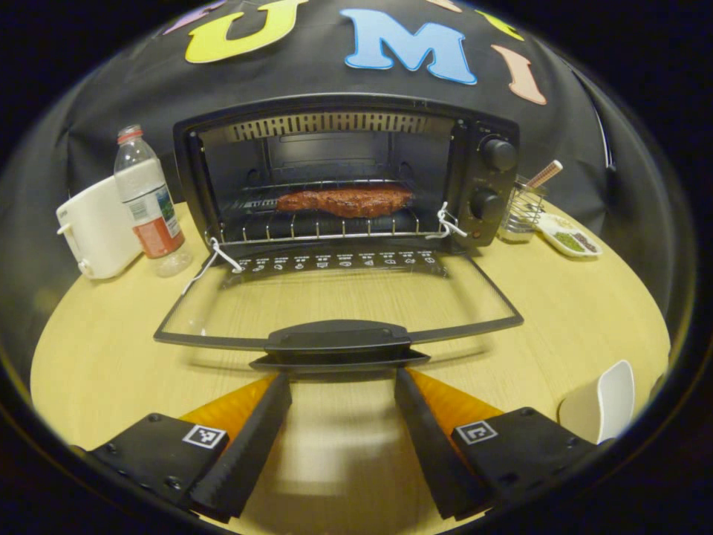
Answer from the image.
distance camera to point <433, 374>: 16.4 cm.
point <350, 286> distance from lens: 24.9 cm.
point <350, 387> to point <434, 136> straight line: 31.1 cm.
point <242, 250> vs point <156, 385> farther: Point <242, 250>.
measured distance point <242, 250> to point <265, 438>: 24.5 cm.
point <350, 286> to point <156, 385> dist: 23.2 cm.
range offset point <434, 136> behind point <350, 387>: 8.2 cm.
